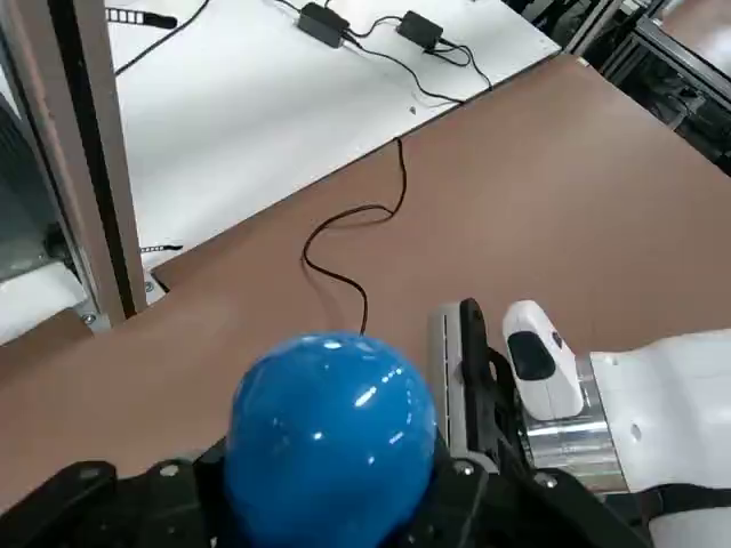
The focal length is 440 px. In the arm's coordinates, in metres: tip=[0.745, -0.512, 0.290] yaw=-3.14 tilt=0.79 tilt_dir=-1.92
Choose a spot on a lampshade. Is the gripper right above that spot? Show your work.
Lampshade: pixel (329, 438)
Spot straight below the gripper: (344, 423)
Offset right in the picture ≈ -0.017 m
Offset up in the picture ≈ -0.020 m
Picture right, in the arm's axes = (cos(yaw), sin(yaw)) = (cos(-3.14), sin(-3.14)) = (-1.000, -0.002)
Picture up, in the arm's axes = (-sin(yaw), cos(yaw)) = (0.002, -1.000)
Move = offset right × picture right + offset up × picture up = -0.017 × (-1.000, -0.002) + (-0.020) × (0.002, -1.000) = (0.017, 0.020) m
New position = tip + move = (0.745, -0.512) + (0.017, 0.020) = (0.762, -0.492) m
Length of the move = √(0.017² + 0.020²) = 0.026 m
Lined up (within 0.02 m)? 0.026 ≥ 0.02, so no
